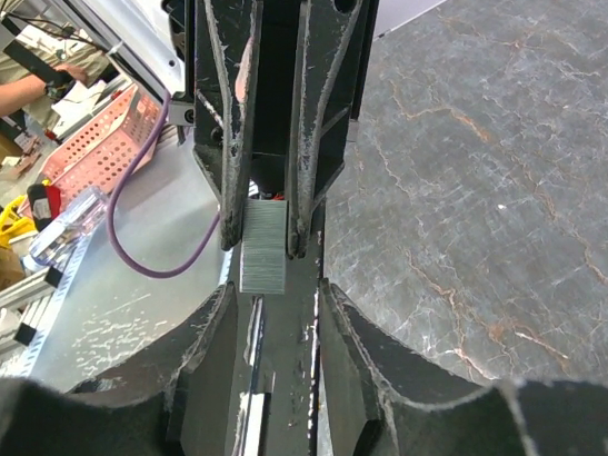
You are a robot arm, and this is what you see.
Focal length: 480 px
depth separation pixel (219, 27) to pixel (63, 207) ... 0.71 m
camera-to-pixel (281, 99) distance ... 0.19 m
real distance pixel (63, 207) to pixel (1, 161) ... 5.18 m
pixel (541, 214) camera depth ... 0.35 m
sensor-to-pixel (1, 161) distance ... 5.10 m
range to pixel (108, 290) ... 0.65 m
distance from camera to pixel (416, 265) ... 0.39 m
